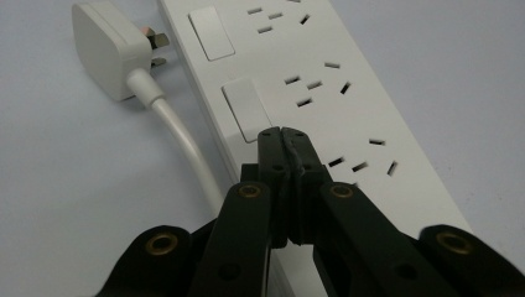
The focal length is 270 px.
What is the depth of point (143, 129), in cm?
13.7
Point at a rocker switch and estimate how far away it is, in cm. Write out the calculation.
Position in the image: (245, 109)
Opposite edges: (233, 115), (262, 102)
Span in the image = sqrt((262 - 233)^2 + (115 - 102)^2) = 32 px
Physical span ≈ 1.4 cm
Distance = focal length * physical span / span in the image = 270 * 1.4 / 32 = 11.8 cm
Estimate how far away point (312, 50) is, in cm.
13.5
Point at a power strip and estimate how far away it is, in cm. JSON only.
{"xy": [346, 116], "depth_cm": 12.5}
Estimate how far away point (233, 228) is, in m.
0.06
